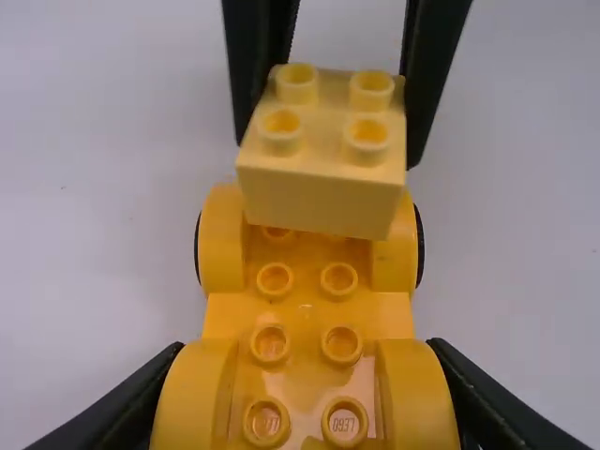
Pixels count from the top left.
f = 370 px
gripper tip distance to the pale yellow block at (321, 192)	0.047 m
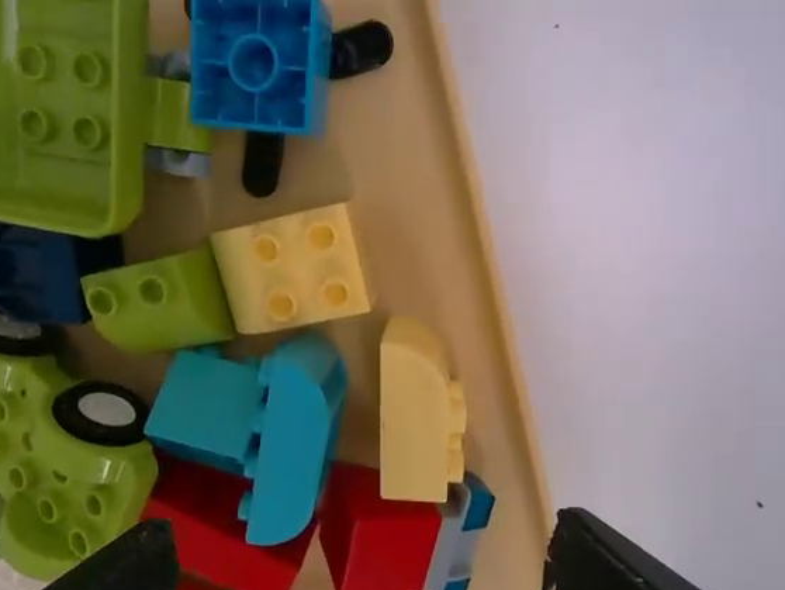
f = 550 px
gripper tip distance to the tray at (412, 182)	0.109 m
